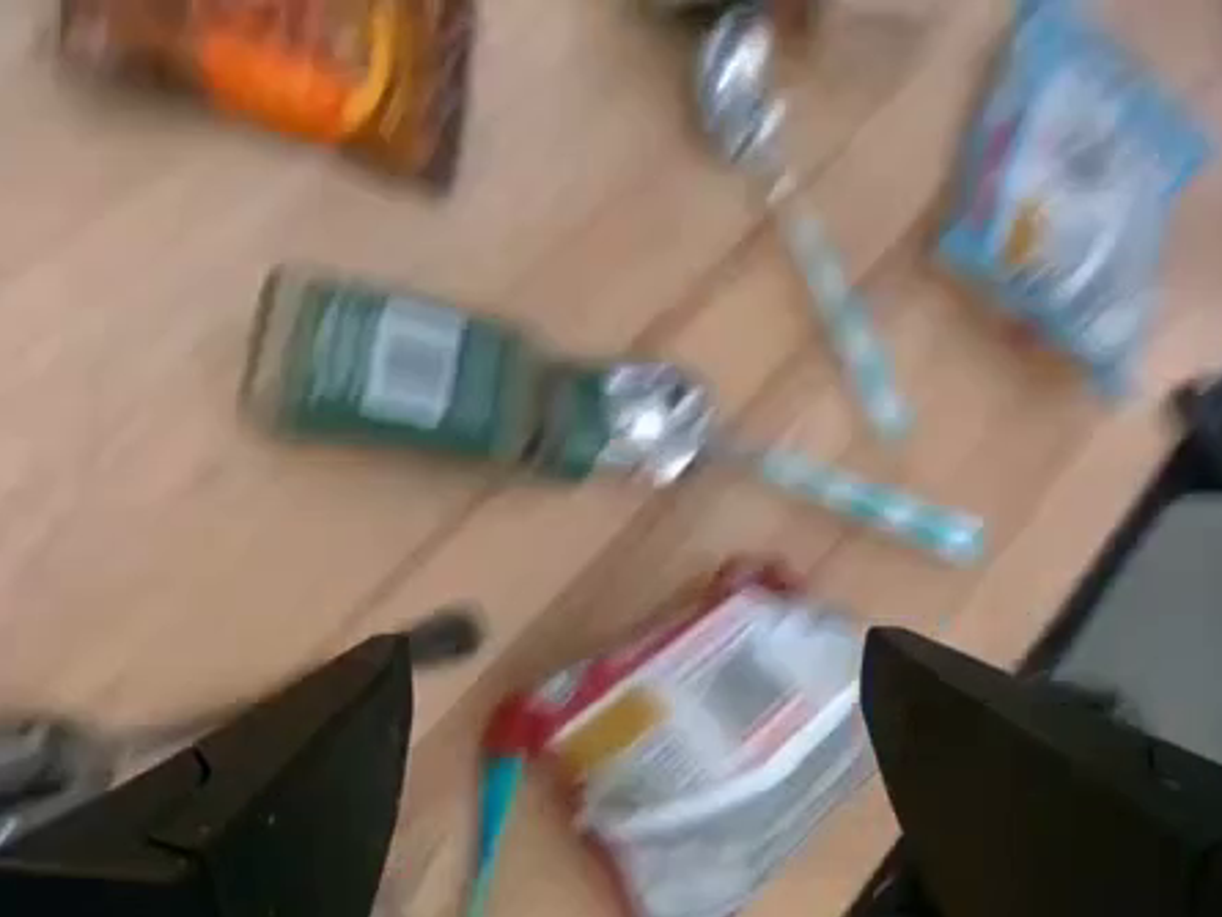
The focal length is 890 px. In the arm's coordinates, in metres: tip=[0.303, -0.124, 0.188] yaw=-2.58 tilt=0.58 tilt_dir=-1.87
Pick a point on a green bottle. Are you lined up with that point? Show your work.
Green bottle: pixel (421, 372)
Where the gripper would land: (318, 577)
Gap right in the image ≈ 0.021 m
Gap up in the image ≈ 0.060 m
Image right, in the arm's axes = (cos(yaw), sin(yaw)) = (cos(-2.58), sin(-2.58)) = (-0.846, -0.533)
Image up, in the arm's axes = (-sin(yaw), cos(yaw)) = (0.533, -0.846)
Move = gap right × image right + gap up × image up = 0.021 × (-0.846, -0.533) + 0.060 × (0.533, -0.846) = (0.014, -0.062) m
Target = tip + move = (0.303, -0.124) + (0.014, -0.062) = (0.317, -0.186) m
Distance to move = √(0.014² + (-0.062)²) = 0.064 m
Lined up (within 0.02 m)? 0.064 ≥ 0.02, so no
